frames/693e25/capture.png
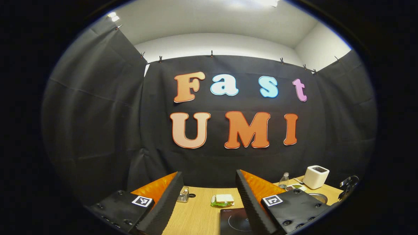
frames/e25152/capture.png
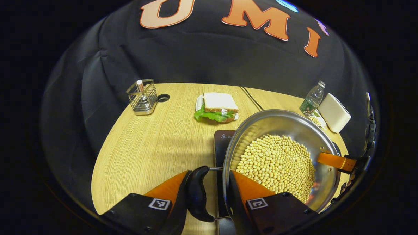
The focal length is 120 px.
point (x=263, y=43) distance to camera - 360 mm
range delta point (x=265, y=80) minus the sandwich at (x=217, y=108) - 192 mm
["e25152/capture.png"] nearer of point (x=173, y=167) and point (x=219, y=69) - point (x=173, y=167)
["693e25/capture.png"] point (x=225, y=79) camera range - 913 mm
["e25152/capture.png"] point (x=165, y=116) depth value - 338 mm
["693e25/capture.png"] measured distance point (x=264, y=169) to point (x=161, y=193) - 932 mm
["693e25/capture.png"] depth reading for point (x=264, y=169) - 757 mm
